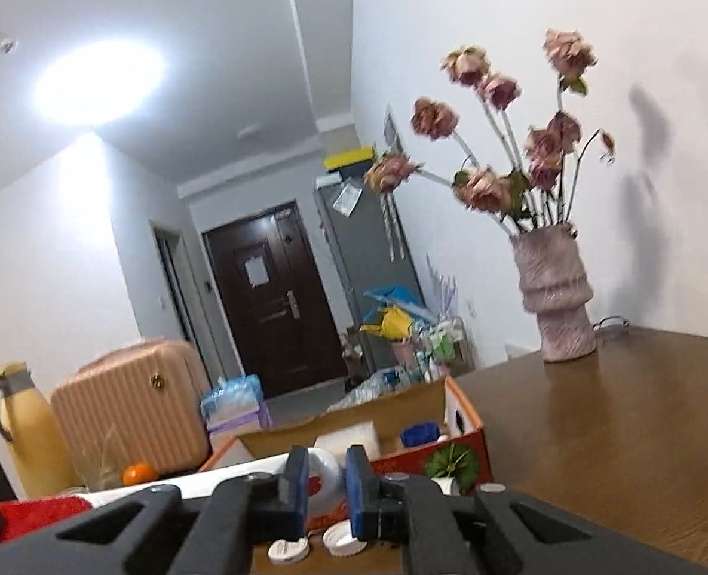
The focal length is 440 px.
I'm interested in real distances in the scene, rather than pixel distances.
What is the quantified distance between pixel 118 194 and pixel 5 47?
5.628ft

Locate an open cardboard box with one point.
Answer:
[466,428]

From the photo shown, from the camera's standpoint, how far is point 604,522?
0.902 ft

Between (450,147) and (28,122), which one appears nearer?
(450,147)

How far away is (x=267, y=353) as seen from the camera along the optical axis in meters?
4.958

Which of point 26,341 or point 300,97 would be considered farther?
point 300,97

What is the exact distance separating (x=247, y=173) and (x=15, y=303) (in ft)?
9.371

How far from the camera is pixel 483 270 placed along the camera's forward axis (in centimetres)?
179.2

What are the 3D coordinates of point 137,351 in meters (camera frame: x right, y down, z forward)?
(-0.400, 0.109, 0.746)

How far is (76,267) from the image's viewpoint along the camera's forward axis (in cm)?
276.5

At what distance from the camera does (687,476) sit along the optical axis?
27.9 cm

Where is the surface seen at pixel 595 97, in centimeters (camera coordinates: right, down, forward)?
(46.1, -38.0, 70.7)

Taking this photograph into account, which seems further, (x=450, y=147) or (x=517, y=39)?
(x=450, y=147)

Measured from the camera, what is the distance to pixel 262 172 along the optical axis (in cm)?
497.4

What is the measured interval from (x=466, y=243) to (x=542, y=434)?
152.5cm

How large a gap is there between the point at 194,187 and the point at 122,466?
455.6 centimetres

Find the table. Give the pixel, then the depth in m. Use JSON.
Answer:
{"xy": [652, 458], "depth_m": 0.330}

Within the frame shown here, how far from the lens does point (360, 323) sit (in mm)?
3339

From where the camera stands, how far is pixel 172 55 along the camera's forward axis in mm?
2363

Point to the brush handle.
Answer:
(323, 474)
